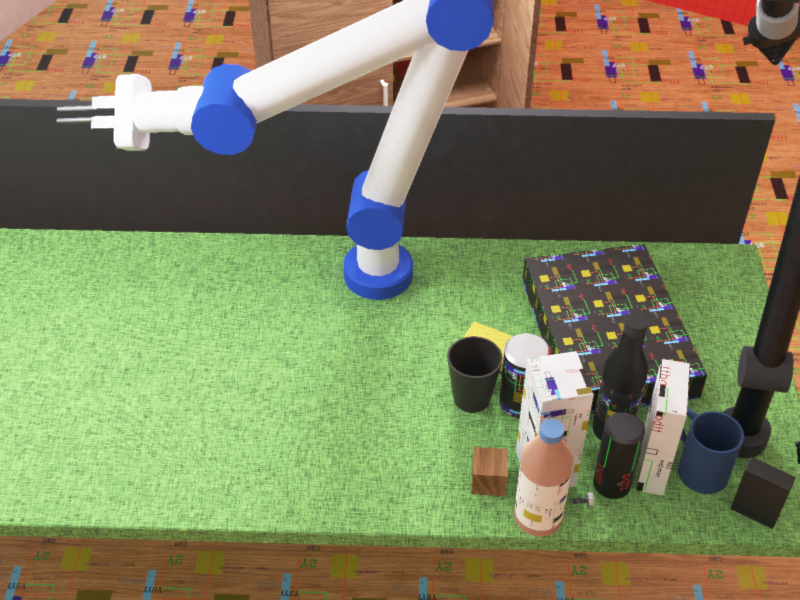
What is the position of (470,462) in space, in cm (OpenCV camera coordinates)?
(10.1, 23.3, 159.6)

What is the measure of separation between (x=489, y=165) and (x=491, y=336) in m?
0.36

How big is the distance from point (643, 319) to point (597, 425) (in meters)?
0.21

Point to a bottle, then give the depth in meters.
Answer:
[543,481], 1.420 meters

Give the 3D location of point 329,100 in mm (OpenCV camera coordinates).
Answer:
(-172, -487, 2725)

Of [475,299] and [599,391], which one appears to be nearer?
[599,391]

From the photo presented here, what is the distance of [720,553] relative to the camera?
151.9cm

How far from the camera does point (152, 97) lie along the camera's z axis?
1.58 m

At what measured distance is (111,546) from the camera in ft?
7.81

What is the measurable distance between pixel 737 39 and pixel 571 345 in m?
2.44

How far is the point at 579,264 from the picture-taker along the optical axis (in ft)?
5.91

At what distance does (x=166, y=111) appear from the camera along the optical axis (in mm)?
1571

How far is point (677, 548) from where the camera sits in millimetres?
1514

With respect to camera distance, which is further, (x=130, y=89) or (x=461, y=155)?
(x=461, y=155)

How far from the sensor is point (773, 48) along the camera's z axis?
1.67 metres

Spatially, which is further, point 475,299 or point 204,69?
point 204,69

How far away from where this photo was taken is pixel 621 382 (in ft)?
4.99

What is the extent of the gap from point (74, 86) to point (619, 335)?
7.966 ft
